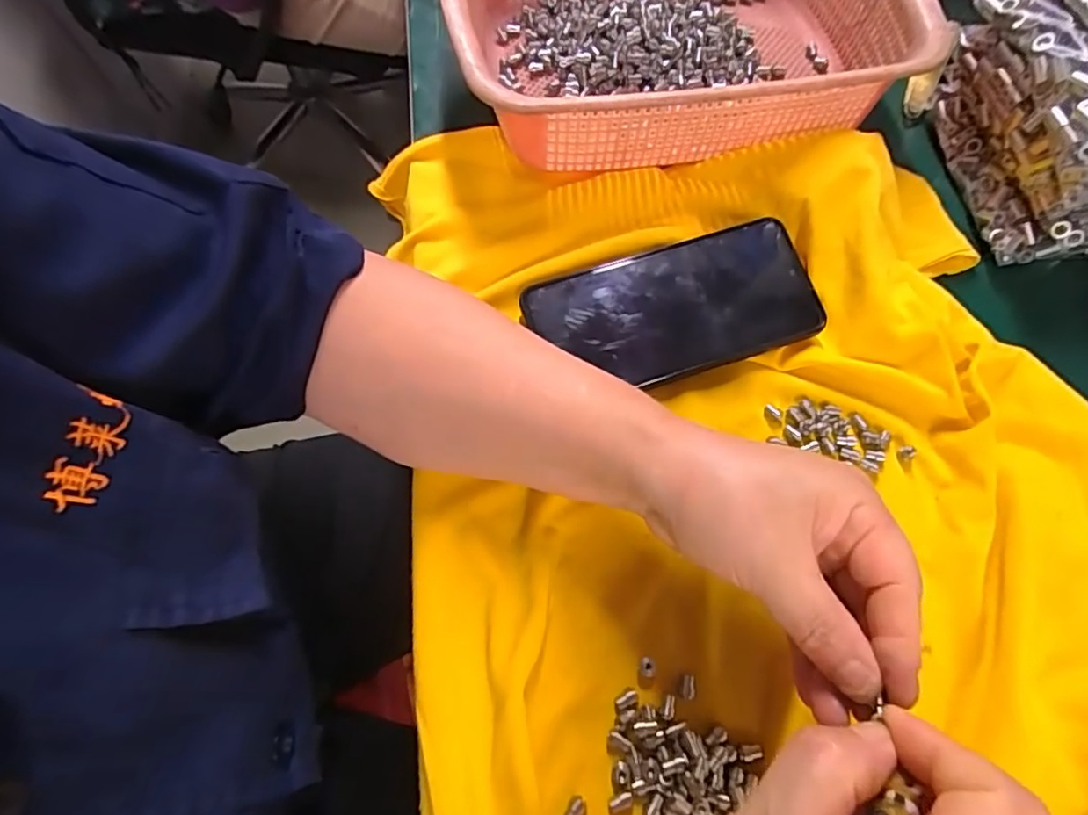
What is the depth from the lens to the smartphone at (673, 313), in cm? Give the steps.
Opposite edges: (535, 333), (798, 254)
True size parallel to the image plane ≈ 15.5 cm
Apparent size = √((798 − 535)² + (333 − 254)²) = 275 px
Focal length ≈ 570 px
Distance from the camera = focal length × true size ÷ apparent size = 570 × 15.5 ÷ 275 = 32.1 cm
